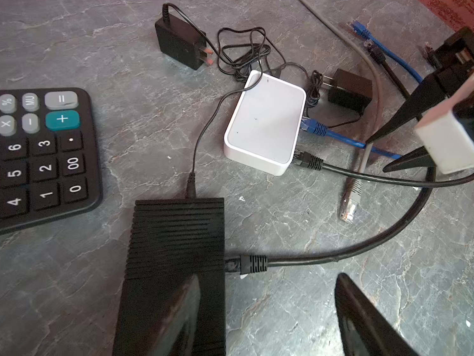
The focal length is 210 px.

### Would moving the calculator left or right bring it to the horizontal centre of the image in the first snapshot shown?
right

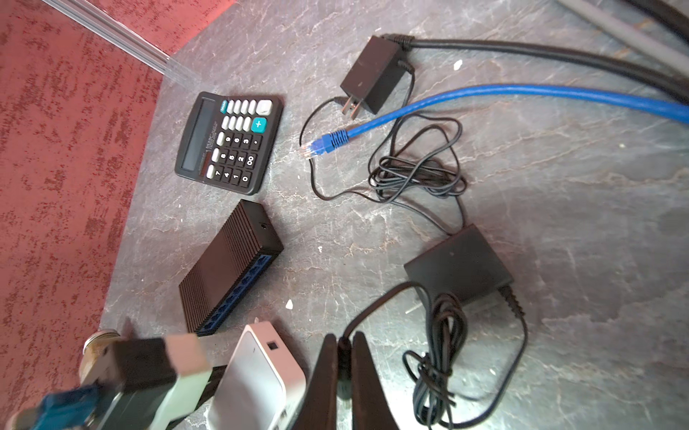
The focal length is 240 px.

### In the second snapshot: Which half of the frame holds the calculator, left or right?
left

